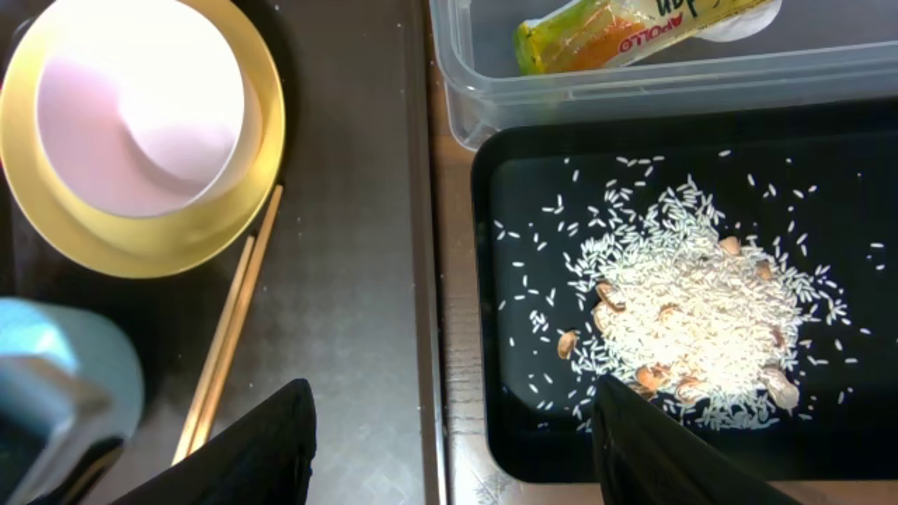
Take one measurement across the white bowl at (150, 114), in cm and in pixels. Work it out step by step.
Physical size ~ 12.1 cm
Edges: (37, 108), (258, 108)
Apparent size = 258 - 37 = 221 px
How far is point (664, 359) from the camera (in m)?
0.265
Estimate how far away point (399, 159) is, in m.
0.280
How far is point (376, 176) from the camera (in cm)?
28.2
